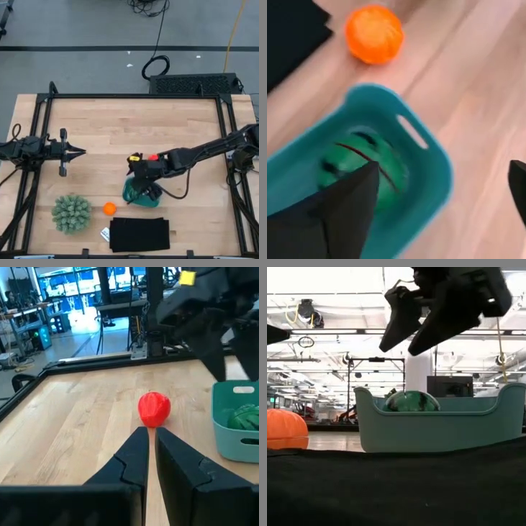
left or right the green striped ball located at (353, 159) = left
